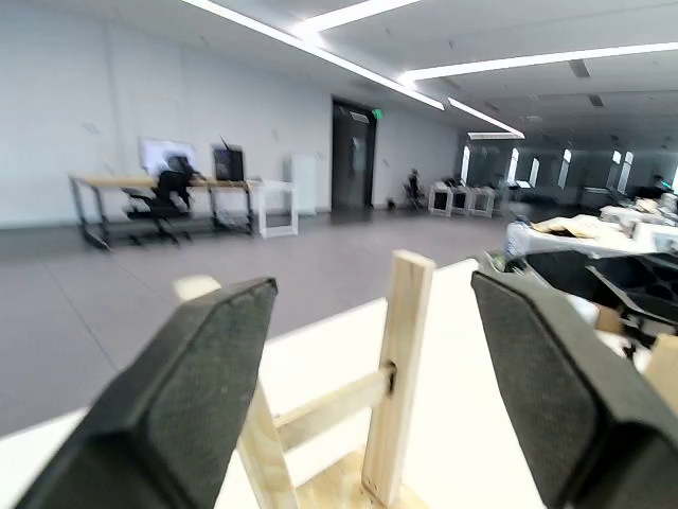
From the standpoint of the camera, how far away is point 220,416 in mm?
68

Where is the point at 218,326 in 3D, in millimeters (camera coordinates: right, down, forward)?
(-28, 12, 68)

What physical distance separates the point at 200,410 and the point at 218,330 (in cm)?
1.6

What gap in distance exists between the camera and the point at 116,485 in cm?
4.7

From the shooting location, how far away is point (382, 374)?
0.22 metres

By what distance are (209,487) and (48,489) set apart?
29 millimetres

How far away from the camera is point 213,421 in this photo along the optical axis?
2.56 inches

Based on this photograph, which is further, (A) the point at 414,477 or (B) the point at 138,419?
(A) the point at 414,477

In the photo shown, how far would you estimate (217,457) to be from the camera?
0.219ft

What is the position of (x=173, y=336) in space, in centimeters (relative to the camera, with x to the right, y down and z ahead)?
(-3.4, 1.3, 6.1)

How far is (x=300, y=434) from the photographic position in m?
0.18

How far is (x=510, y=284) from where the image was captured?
3.04 inches

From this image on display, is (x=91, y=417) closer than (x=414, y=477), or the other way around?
(x=91, y=417)

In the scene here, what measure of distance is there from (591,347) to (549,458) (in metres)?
0.02

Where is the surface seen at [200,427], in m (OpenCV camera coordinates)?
(-0.028, 0.030, 0.061)

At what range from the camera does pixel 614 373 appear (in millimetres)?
52

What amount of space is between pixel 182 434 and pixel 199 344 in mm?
15

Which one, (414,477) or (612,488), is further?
(414,477)

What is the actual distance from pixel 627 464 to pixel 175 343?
0.08 metres

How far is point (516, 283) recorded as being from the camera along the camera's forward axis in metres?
0.08

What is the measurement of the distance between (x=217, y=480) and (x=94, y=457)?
0.097 feet
